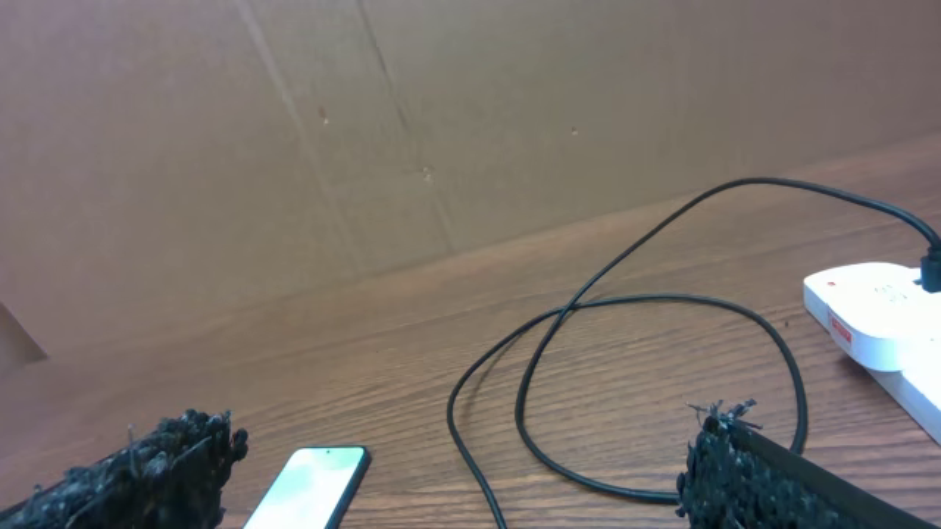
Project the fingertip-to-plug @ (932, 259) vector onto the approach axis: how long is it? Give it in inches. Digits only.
6.0
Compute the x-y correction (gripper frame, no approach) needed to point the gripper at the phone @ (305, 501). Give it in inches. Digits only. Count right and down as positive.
[-4.6, 8.9]
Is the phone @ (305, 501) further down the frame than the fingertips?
Yes
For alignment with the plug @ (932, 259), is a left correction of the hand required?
No
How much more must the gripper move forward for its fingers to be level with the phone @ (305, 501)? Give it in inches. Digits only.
6.5
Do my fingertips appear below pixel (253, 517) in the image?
No
